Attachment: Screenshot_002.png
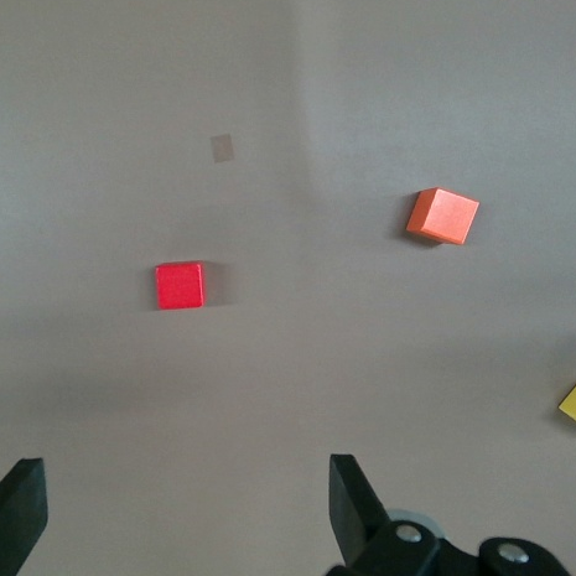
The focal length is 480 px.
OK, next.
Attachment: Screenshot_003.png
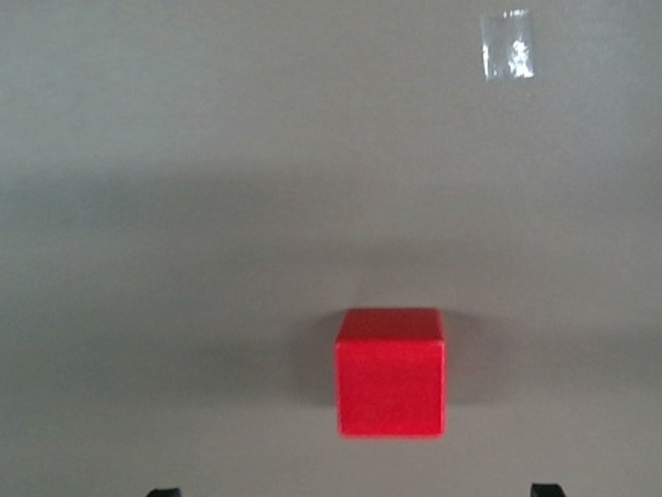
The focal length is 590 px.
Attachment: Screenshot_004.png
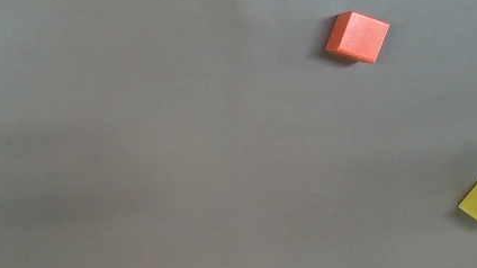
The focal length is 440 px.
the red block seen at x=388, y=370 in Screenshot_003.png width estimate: 5 cm
